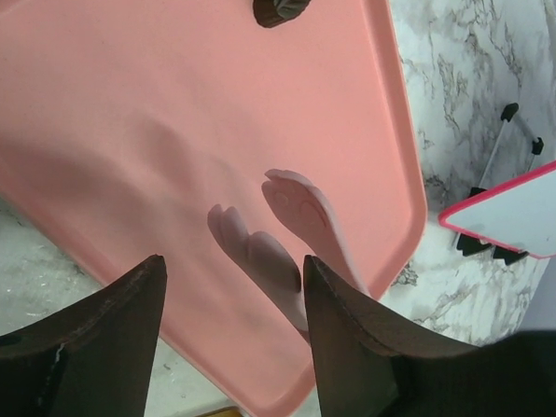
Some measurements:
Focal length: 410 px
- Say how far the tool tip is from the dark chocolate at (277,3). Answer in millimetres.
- Around 122 millimetres
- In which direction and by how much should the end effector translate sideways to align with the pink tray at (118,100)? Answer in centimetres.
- 4.7 centimetres to the left
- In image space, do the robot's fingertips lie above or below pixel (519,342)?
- Above
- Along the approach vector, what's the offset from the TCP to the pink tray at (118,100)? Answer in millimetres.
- Around 59 millimetres
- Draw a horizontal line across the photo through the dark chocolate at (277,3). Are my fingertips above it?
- No
